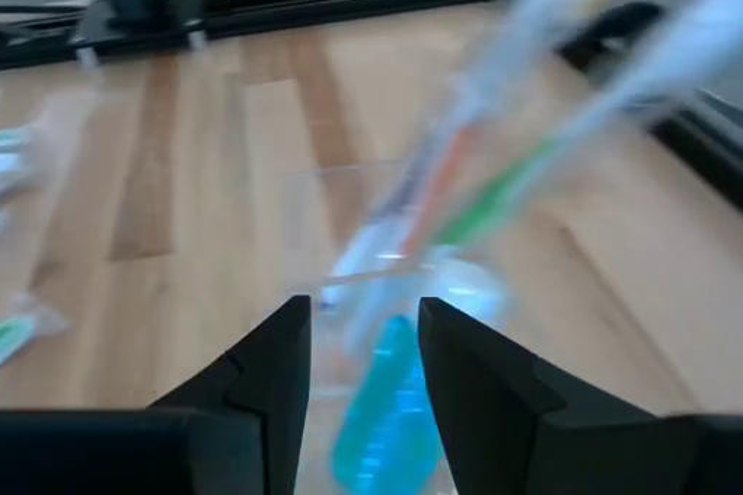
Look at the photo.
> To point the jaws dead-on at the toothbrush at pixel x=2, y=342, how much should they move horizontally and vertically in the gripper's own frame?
left by 16.6 cm / down by 7.4 cm
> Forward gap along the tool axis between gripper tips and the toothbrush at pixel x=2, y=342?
9.9 cm
